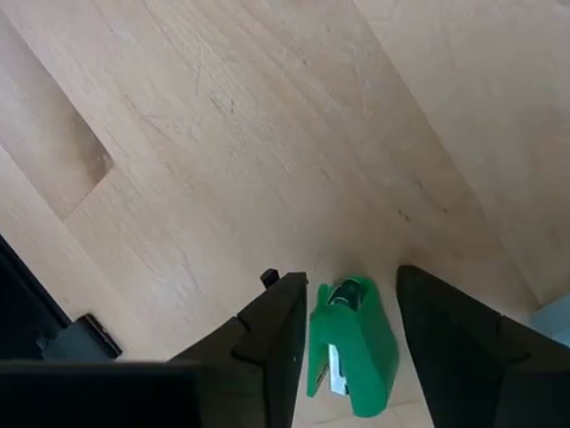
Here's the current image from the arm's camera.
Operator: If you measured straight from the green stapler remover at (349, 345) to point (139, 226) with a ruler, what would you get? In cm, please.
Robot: Straight line: 7.5 centimetres.
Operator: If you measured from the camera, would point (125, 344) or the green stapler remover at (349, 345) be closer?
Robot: The green stapler remover at (349, 345) is in front.
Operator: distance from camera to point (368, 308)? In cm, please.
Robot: That's 9.5 centimetres.
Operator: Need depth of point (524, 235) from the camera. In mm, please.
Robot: It's about 80 millimetres away.
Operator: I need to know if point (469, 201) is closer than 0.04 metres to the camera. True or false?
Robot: False.
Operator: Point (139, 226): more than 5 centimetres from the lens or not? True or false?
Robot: True.
